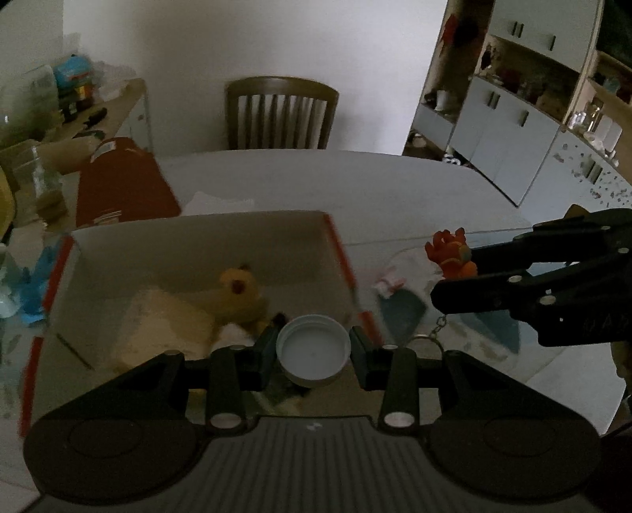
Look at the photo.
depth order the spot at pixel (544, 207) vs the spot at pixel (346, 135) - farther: spot at pixel (544, 207)
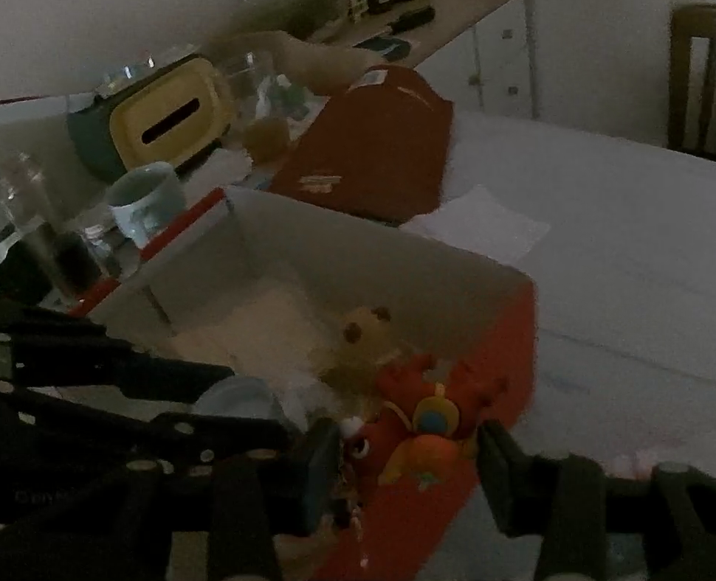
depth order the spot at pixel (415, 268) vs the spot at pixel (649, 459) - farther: spot at pixel (415, 268)
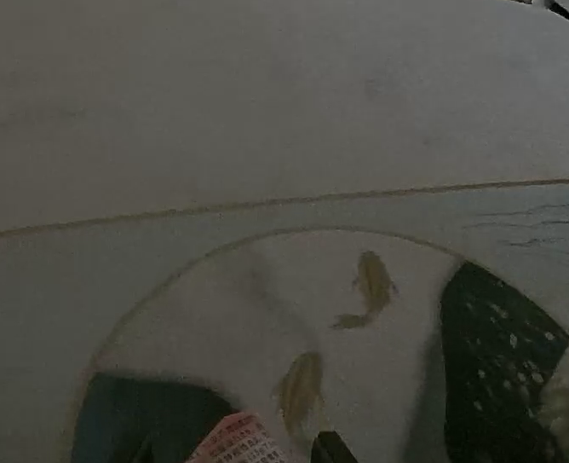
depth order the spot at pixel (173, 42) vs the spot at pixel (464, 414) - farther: spot at pixel (173, 42)
